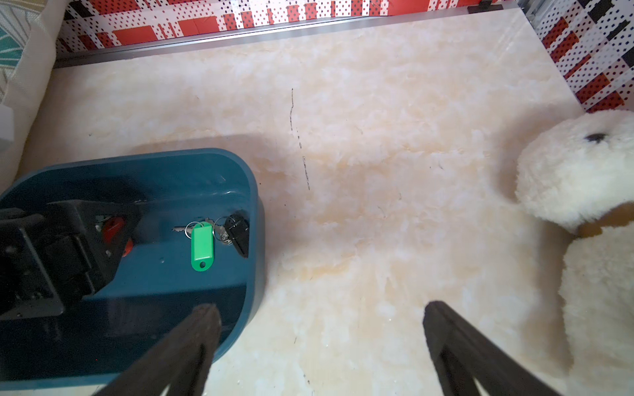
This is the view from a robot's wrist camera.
Between the black-tagged key @ column 238, row 228 and the green-tagged key @ column 202, row 245, how far is it?
0.040 m
Camera-to-black-tagged key @ column 238, row 228 range?
0.241 m
Quick check: how far is point column 560, row 137 from point column 493, row 262?
0.121 m
Compare point column 157, row 126 with the green-tagged key @ column 202, row 245: which one is closer to the camera?
the green-tagged key @ column 202, row 245
